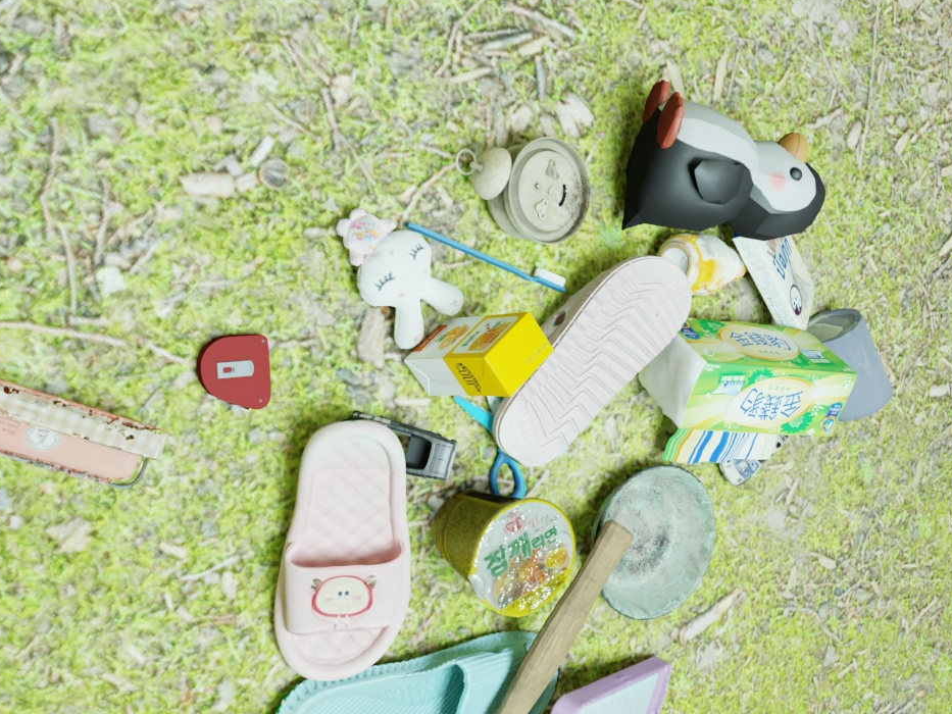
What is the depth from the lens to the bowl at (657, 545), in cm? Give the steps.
Opposite edges: (657, 465), (657, 618)
Physical span across the line of sight ≈ 15.5 cm
Span in the image = 618 − 465 = 153 px
Focal length ≈ 940 px
Depth = focal length × physical span ÷ span in the image = 940 × 15.5 ÷ 153 = 95.2 cm
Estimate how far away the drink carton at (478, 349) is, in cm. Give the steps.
Opposite edges: (404, 360), (552, 348)
Physical span across the line of sight ≈ 12.4 cm
Span in the image = √((552 − 404)² + (360 − 348)²) = 148 px
Depth = focal length × physical span ÷ span in the image = 940 × 12.4 ÷ 148 = 78.8 cm
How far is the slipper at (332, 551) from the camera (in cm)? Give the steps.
Opposite edges: (372, 421), (327, 680)
Physical span across the line of sight ≈ 21.0 cm
Span in the image = √((372 − 327)² + (680 − 421)²) = 263 px
Depth = focal length × physical span ÷ span in the image = 940 × 21.0 ÷ 263 = 75.1 cm
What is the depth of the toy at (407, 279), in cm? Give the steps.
Opposite edges: (338, 221), (423, 337)
Physical span across the line of sight ≈ 11.9 cm
Span in the image = √((423 − 338)² + (337 − 221)²) = 144 px
Depth = focal length × physical span ÷ span in the image = 940 × 11.9 ÷ 144 = 77.7 cm
